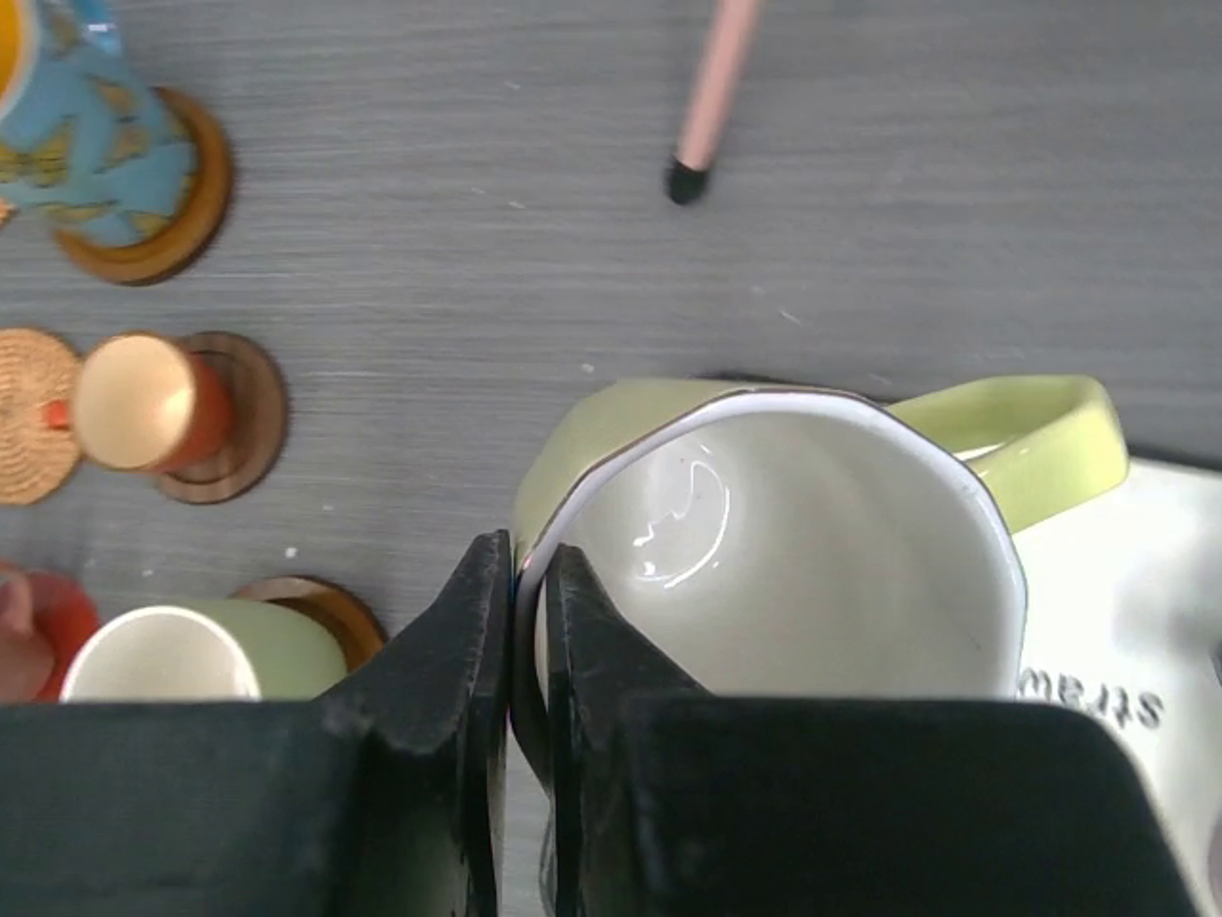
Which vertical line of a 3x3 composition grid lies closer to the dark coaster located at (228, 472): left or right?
Left
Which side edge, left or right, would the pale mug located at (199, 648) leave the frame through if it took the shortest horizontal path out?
Left
